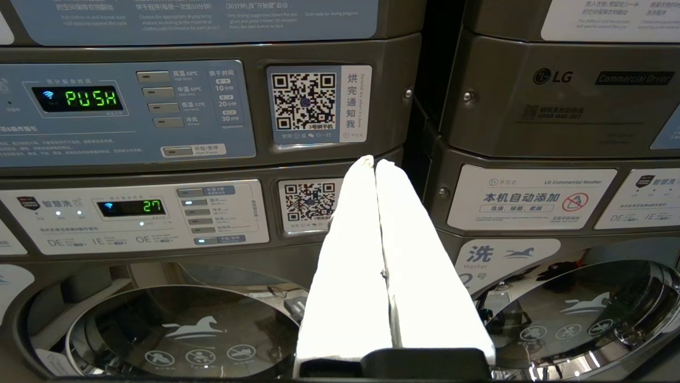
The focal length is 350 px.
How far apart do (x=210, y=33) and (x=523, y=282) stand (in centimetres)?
58.3

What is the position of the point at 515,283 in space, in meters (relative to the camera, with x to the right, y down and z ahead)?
(0.294, 0.153, 0.592)

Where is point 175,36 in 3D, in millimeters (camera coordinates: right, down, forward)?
(-137, -130, 299)

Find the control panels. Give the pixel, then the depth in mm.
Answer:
(124, 111), 336 mm

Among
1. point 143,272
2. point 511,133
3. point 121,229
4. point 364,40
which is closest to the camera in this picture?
point 364,40

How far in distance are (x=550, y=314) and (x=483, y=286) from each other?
21.6 cm

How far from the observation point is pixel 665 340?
0.797 metres

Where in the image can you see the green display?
[92, 98]

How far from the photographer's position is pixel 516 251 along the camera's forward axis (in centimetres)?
53.0

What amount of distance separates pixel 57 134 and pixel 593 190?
0.616 m

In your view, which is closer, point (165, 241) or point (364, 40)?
point (364, 40)

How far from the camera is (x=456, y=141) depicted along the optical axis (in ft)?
1.402

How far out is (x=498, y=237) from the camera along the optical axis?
51.0 cm

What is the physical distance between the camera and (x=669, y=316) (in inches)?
28.41

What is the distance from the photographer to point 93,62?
0.308 meters

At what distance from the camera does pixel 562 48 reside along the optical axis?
13.27 inches

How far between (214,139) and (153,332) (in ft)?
1.476

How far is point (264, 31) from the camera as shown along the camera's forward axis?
1.002ft

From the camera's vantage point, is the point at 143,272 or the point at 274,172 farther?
the point at 143,272
